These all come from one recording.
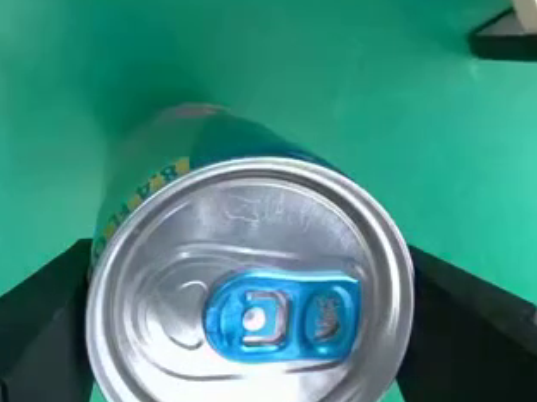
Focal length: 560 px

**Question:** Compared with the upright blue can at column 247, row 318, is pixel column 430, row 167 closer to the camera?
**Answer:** nope

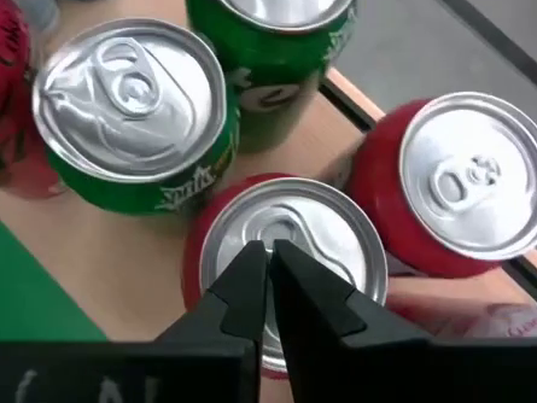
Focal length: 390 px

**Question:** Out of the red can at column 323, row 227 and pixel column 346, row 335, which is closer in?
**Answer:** pixel column 346, row 335

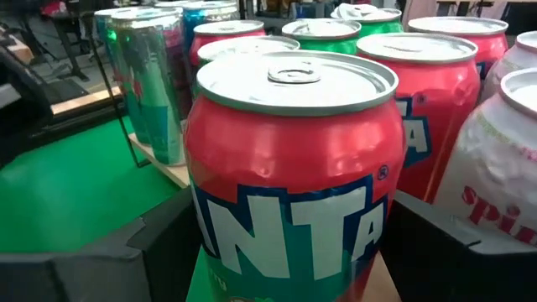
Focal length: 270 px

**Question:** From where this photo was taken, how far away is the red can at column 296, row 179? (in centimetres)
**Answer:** approximately 6.1cm

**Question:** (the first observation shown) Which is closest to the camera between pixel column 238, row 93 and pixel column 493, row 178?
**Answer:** pixel column 238, row 93

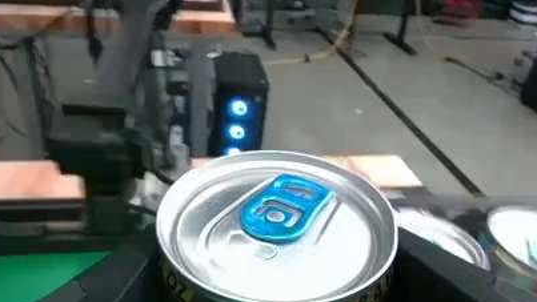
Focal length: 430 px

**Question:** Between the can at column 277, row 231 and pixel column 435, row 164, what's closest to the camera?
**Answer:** the can at column 277, row 231

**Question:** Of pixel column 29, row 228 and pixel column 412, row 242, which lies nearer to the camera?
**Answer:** pixel column 412, row 242

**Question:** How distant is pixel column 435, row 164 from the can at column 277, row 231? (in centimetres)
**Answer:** approximately 236.2cm

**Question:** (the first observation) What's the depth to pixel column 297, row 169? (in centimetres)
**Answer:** approximately 8.9cm

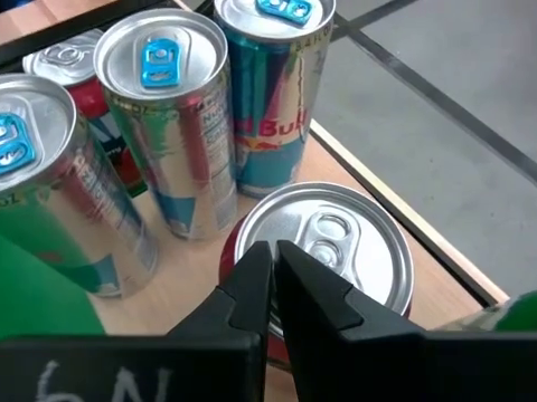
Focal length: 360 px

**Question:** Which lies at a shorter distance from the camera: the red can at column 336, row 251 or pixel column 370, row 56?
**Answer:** the red can at column 336, row 251

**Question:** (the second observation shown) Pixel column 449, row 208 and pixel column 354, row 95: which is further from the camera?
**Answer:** pixel column 354, row 95

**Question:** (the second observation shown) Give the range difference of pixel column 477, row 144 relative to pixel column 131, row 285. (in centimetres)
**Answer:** approximately -9.0cm

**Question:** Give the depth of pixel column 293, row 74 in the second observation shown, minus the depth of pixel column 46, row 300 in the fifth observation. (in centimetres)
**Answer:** -11.2cm

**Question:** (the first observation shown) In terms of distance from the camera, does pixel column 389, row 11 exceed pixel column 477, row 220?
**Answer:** nope

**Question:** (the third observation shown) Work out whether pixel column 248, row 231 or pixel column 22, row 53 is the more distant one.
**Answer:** pixel column 22, row 53

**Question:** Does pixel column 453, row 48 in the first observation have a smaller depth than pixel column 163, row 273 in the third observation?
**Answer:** nope

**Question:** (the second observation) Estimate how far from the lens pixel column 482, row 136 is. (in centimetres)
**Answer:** approximately 12.9cm

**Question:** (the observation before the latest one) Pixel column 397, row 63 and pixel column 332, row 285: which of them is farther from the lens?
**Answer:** pixel column 397, row 63

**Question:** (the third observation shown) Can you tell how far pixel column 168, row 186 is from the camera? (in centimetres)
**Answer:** approximately 31.5cm

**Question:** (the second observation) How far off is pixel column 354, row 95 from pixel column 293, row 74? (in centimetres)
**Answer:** approximately 16.0cm

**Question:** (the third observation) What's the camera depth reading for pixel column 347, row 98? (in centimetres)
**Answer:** approximately 6.6cm

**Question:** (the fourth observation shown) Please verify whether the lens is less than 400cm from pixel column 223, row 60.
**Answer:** yep

